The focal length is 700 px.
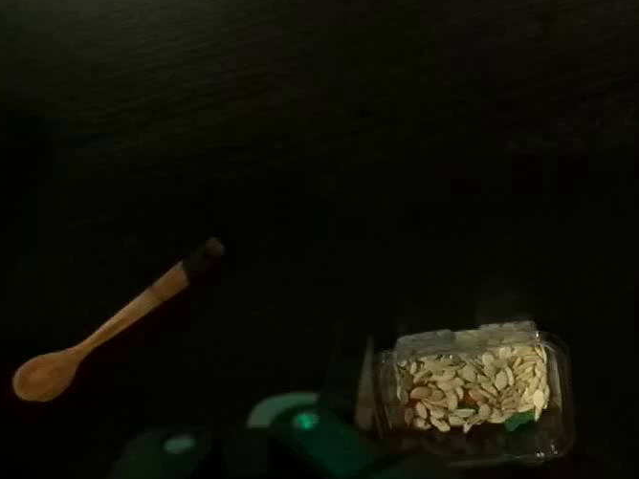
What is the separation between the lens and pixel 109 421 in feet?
2.577

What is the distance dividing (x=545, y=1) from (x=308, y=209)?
267 millimetres

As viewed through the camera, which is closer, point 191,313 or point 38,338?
point 191,313

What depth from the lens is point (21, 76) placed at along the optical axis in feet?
2.134

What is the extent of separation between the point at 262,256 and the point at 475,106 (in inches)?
9.50

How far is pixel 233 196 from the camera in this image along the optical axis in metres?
0.656

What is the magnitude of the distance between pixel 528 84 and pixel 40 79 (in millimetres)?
412

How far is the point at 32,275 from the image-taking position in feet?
2.393

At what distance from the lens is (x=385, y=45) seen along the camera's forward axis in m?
0.578

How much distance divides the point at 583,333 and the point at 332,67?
0.336 m

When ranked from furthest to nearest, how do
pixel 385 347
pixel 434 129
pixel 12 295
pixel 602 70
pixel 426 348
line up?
pixel 12 295 → pixel 385 347 → pixel 426 348 → pixel 434 129 → pixel 602 70

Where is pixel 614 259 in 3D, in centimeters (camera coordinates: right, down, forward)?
(26.7, 1.7, 60.7)

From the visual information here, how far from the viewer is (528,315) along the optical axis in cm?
64.5

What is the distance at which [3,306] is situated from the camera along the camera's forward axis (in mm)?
750

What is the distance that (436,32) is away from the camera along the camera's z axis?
0.565 meters

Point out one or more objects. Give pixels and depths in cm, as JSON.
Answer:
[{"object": "black table", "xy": [383, 124], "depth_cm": 60.3}]

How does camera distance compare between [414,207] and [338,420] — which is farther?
[414,207]

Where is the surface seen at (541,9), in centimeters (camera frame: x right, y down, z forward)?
(17.4, -18.1, 54.2)
